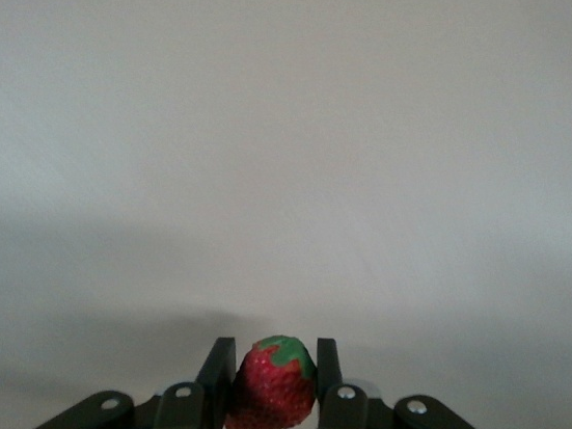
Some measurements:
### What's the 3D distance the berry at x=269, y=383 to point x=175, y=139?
13.7cm

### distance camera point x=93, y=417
10.5cm

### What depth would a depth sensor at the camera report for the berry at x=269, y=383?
13.6cm

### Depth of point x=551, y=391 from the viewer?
22.6cm

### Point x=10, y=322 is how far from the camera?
20.1cm

